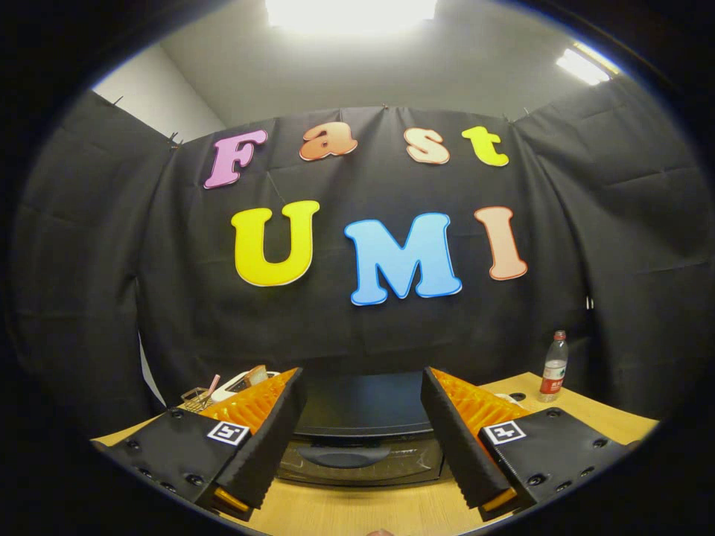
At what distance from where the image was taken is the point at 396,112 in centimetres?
97.8

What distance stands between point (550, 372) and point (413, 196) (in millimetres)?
775

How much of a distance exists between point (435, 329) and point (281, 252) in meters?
0.579

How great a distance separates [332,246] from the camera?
0.794 metres

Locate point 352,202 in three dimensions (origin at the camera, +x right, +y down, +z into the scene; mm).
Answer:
(-19, -267, 833)

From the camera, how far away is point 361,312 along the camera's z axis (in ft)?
2.422

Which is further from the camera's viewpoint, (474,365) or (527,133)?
(527,133)

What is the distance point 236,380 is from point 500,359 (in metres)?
0.811

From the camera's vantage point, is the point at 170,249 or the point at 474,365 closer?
the point at 474,365

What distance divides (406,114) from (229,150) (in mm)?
888

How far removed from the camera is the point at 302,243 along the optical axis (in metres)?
0.798

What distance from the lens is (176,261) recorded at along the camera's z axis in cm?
79.7

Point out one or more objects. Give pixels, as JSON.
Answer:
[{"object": "small wire basket", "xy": [199, 398]}, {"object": "white dish", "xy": [243, 383]}, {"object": "clear plastic bottle", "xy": [554, 368]}]

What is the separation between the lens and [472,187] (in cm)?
84.0

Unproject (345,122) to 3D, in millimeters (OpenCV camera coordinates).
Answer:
(-64, -788, 958)

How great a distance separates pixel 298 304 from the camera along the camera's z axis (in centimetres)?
75.2

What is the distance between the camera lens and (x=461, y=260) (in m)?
0.764

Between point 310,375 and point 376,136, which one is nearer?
point 310,375
